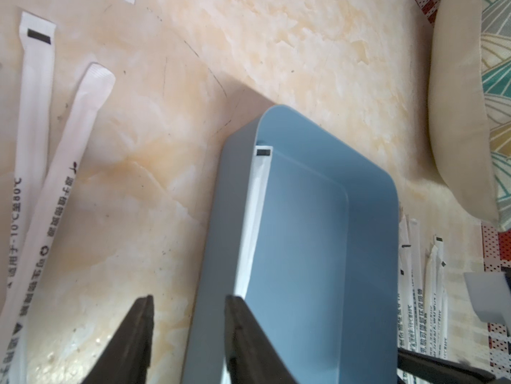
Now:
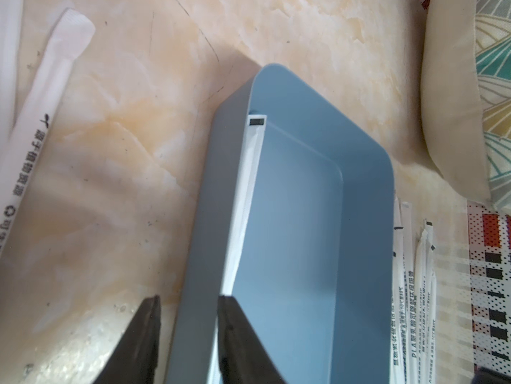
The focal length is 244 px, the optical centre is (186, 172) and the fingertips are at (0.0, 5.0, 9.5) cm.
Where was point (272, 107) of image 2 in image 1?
[278, 138]
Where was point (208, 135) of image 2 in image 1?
[217, 166]
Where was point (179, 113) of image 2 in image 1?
[190, 148]
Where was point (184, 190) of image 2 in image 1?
[195, 220]
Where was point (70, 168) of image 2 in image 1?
[93, 206]
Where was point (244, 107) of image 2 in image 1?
[251, 143]
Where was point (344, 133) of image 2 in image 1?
[347, 160]
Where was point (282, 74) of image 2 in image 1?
[287, 113]
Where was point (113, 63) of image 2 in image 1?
[131, 108]
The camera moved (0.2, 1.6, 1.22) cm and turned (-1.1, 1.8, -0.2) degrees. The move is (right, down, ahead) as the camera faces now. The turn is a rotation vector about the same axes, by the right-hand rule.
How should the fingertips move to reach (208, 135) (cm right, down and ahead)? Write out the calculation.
Same point in image 1: (217, 166)
Lens distortion: small
Corrected for the turn = (217, 166) rotated by (1.1, -1.8, 0.2) degrees = (209, 161)
Shift in y = 161 - 135 = 26 px
Pixels from centre = 161 - 172 = -11 px
Depth = (focal length * move down - pixels from centre * move ahead) / shift = (244 * 1.6 - (-11) * 1.22) / 26 = (390.4 - (-13.42)) / 26 = 403.82 / 26 = 15.5 cm
Right of the camera ≈ 1.4 cm
Down from the camera ≈ -2.2 cm
From the fingertips = (right, down, depth) - fingertips = (1.4, -2.2, 15.5) - (0.0, 5.0, 9.5) = (1.4, -7.2, 6.0) cm
Between the fingers? no
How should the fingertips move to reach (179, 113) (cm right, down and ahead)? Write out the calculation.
Same point in image 1: (190, 148)
Lens distortion: small
Corrected for the turn = (190, 148) rotated by (1.1, -1.8, 0.2) degrees = (182, 143)
Shift in y = 143 - 113 = 30 px
Pixels from centre = 143 - 172 = -29 px
Depth = (focal length * move down - pixels from centre * move ahead) / shift = (244 * 1.6 - (-29) * 1.22) / 30 = (390.4 - (-35.38)) / 30 = 425.78 / 30 = 14.2 cm
Right of the camera ≈ -0.4 cm
Down from the camera ≈ -3.2 cm
From the fingertips = (right, down, depth) - fingertips = (-0.4, -3.2, 14.2) - (0.0, 5.0, 9.5) = (-0.4, -8.2, 4.7) cm
Between the fingers? no
